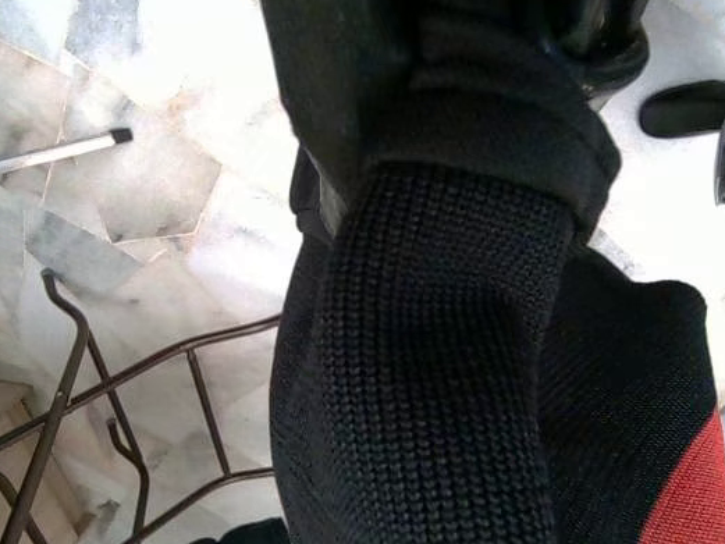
- point x=3, y=184 vs point x=74, y=2 nearer camera: point x=74, y=2
- lens-to-point x=181, y=141 distance: 95.3 centimeters
- depth to point x=214, y=231: 102.0 centimeters
